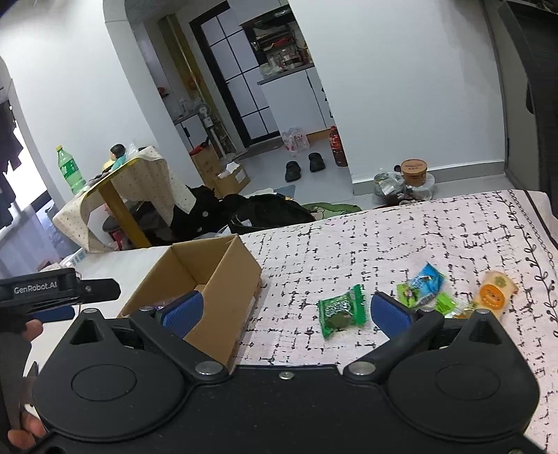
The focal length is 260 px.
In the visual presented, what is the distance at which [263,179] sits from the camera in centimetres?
216.7

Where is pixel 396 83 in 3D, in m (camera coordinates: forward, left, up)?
(1.018, -0.522, 0.700)

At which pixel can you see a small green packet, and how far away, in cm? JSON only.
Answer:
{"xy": [445, 304], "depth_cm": 22.3}

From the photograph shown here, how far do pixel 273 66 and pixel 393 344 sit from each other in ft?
9.333

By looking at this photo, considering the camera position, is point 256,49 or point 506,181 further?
point 256,49

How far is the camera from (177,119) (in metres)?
2.551

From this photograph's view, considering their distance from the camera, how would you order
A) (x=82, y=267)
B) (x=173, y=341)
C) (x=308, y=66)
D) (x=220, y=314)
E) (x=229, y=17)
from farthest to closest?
(x=229, y=17) > (x=308, y=66) > (x=82, y=267) > (x=220, y=314) > (x=173, y=341)

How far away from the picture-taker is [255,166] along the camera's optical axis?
2552mm

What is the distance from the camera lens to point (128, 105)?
4.620 ft

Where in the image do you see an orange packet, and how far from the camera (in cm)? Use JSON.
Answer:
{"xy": [494, 295], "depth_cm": 19.2}

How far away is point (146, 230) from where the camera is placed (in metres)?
1.569

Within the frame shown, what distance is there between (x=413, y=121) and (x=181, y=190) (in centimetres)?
118.7

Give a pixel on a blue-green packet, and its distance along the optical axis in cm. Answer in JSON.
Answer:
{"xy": [422, 285], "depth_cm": 26.4}

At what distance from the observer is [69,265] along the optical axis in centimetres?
88.9

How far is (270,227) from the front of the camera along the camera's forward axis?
1184 mm

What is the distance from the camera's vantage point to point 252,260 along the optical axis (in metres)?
0.391

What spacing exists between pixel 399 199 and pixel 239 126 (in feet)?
8.512

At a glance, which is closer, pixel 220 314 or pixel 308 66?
pixel 220 314

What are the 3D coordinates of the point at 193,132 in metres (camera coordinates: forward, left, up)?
(2.678, 1.061, 1.114)

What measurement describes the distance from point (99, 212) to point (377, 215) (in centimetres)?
186.8
